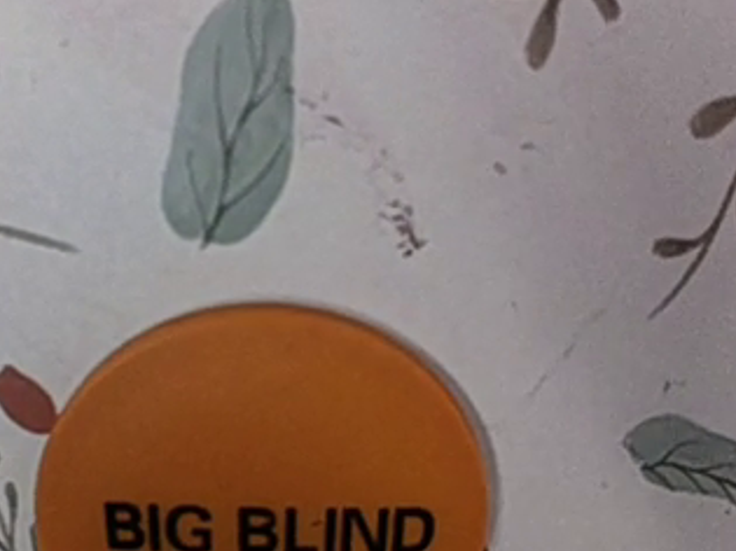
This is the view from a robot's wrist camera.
1. I'd like the distance from the camera to the spot at (281, 519). Answer in inches. Digits only.
3.1
2. In this image, is the spot at (475, 260) over 4 in away from the camera? True or false?
false
3. Distance of the counter located at (575, 71) from the lens, in inches? Digits only.
3.0
4. From where this photo was taken, how far away is the spot at (167, 304), in inches? Digits only.
3.0
5. Let me check the distance from the spot at (328, 507) to the counter located at (575, 71). Answer in inches. Digits only.
2.0
6. I'm checking: the spot at (50, 73) further than 6 in from the camera? True or false?
false
7. the camera and the spot at (328, 507) more than 5 in apart? True or false?
false
